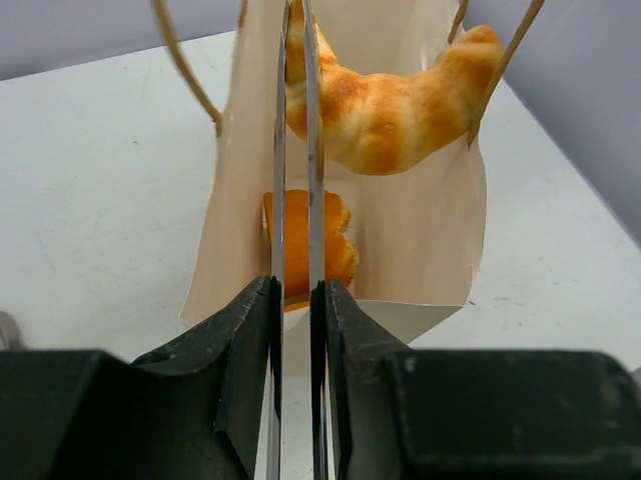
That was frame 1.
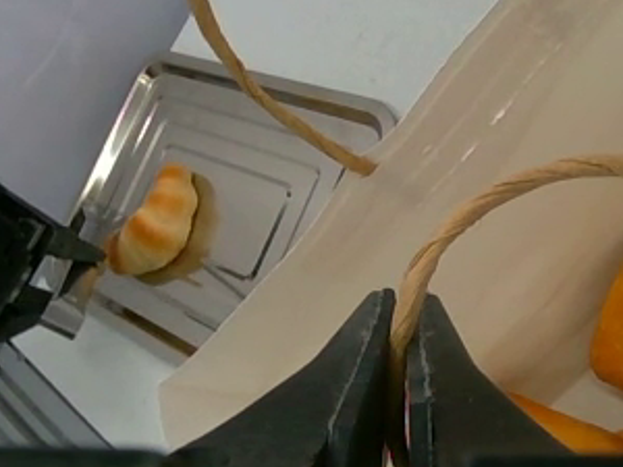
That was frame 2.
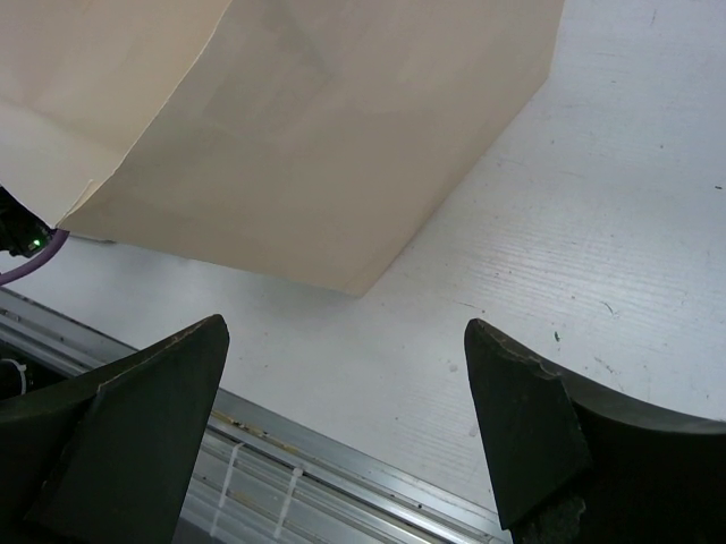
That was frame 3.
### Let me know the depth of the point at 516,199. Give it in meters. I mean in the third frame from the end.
Around 0.56 m

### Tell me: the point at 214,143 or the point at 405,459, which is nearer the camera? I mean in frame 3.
The point at 214,143

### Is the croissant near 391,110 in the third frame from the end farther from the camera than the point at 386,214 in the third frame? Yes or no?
No

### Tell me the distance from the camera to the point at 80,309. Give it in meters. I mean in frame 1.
Around 0.44 m

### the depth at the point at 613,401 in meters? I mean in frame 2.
Around 0.43 m

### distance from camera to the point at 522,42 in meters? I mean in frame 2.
Around 0.23 m

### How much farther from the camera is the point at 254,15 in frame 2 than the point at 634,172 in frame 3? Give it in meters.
0.44 m

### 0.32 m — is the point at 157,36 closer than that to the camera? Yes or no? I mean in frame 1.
No

